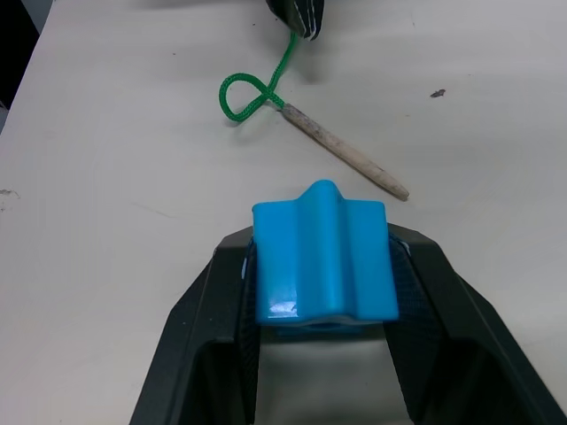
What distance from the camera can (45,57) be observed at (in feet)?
0.46

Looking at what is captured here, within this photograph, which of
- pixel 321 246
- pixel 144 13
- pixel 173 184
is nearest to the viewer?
pixel 321 246

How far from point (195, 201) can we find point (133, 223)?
1.9 cm

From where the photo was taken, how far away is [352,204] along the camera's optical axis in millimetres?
83

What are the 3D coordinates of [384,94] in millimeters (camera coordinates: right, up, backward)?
(36, 42, -127)

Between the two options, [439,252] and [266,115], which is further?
[266,115]

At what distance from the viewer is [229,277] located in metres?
0.07

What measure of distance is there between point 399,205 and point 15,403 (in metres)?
0.11

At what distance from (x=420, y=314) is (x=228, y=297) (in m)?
0.04

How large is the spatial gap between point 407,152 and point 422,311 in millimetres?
64

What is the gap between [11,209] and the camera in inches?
4.18

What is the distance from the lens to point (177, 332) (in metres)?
0.06

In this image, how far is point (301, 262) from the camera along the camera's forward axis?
0.08 m

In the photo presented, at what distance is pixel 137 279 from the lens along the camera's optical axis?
95 mm

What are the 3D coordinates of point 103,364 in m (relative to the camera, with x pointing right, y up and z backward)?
(-0.045, -0.038, -0.085)

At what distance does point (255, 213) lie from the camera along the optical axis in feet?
0.28

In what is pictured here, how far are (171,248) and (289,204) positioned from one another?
39mm

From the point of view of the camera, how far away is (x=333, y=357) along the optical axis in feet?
0.28

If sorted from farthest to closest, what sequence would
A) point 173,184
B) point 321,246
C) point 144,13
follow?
point 144,13
point 173,184
point 321,246

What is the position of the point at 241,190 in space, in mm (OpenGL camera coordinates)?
(-14, 6, -109)

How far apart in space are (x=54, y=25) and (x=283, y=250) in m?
0.15

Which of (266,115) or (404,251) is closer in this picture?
(404,251)

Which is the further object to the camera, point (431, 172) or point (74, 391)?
point (431, 172)
